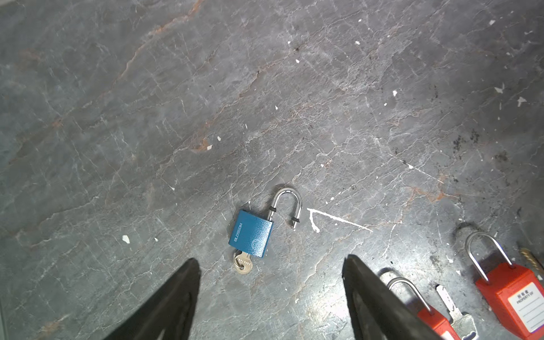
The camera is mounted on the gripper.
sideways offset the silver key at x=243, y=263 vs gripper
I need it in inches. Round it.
1 inch left or so.
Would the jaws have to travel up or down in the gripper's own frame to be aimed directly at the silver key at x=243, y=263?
In the gripper frame, the vertical direction toward the silver key at x=243, y=263 is down.
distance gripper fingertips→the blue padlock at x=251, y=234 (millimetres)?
That's about 99 millimetres.
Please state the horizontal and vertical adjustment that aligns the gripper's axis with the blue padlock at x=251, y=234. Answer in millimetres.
Move the gripper 18 millimetres left and 58 millimetres down.
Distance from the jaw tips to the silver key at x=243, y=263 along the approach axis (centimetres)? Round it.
Still 7 centimetres.
